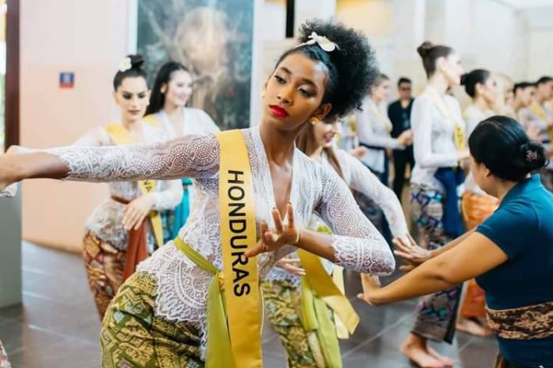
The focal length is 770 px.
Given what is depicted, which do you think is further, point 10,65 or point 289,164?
point 10,65

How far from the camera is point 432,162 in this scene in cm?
453

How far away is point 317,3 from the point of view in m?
9.96

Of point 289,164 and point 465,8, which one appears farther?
point 465,8

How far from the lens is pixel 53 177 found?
1665mm

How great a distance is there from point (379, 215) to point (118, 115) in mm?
2555

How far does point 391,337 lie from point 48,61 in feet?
13.6

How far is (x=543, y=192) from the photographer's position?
246 centimetres

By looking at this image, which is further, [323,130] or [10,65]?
[10,65]

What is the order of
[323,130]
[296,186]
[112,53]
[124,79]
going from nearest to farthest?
[296,186] → [323,130] → [124,79] → [112,53]

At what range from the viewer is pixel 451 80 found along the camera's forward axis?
475 cm

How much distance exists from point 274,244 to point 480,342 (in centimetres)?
363

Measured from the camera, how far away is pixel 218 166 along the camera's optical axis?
6.52 feet

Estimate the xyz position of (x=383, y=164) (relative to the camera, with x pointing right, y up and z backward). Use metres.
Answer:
(1.17, 0.21, -8.47)

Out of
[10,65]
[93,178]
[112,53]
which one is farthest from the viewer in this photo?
[10,65]

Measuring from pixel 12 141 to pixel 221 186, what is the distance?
847cm

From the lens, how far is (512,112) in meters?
6.68

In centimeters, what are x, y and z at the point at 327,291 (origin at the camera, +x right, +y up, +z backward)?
(20, -41, -297)

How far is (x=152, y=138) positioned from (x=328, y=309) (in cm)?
134

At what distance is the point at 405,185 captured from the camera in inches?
486

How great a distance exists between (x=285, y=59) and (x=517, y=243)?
892 mm

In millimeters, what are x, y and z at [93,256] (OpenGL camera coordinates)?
(-895, -352, -3741)

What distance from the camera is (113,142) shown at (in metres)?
3.75
